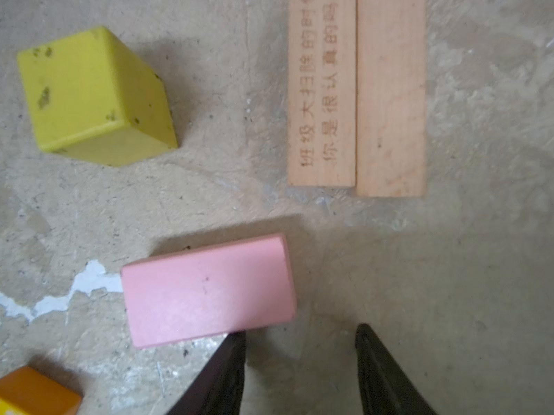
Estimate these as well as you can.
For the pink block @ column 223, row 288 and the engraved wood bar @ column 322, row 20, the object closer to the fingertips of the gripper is the pink block.
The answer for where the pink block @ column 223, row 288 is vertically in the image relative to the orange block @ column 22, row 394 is up.
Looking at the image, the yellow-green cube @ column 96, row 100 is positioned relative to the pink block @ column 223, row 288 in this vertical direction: up.
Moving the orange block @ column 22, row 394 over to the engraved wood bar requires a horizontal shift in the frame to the right.
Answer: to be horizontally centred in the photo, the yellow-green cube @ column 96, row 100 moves right.
